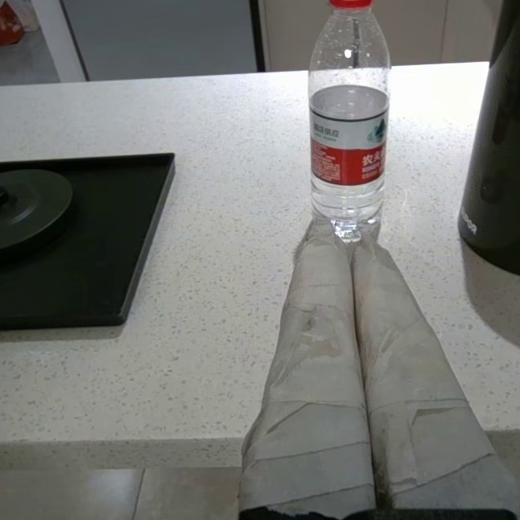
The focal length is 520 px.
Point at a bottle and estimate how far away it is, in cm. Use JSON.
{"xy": [350, 65], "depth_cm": 35.7}
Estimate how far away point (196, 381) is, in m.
0.359
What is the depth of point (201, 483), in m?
1.212
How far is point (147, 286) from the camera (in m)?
0.426
